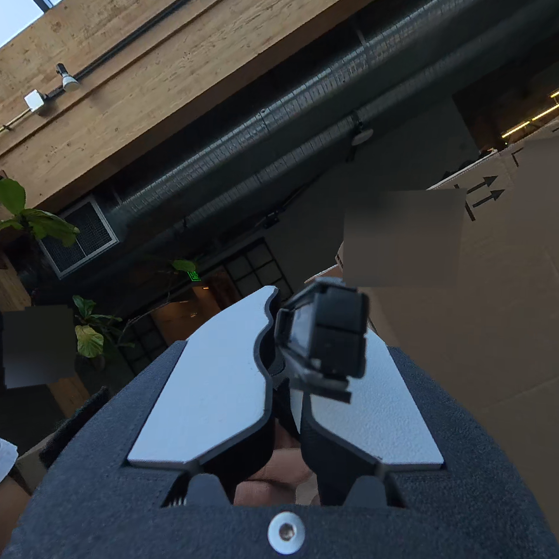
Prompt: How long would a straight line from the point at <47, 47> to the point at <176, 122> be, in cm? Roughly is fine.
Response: It's about 113 cm.

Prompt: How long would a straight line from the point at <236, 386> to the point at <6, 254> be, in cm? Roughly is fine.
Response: It's about 388 cm.

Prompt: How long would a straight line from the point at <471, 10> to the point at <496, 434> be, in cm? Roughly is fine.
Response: It's about 376 cm.

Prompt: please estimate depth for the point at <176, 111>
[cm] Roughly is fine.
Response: I'd say 265 cm.

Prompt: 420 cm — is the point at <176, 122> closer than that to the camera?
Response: yes

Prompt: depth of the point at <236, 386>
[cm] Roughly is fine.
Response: 8 cm from the camera.

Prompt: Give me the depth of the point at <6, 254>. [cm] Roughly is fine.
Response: The point at <6, 254> sits about 305 cm away.

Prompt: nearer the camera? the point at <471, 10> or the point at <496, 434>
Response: The point at <496, 434> is closer.

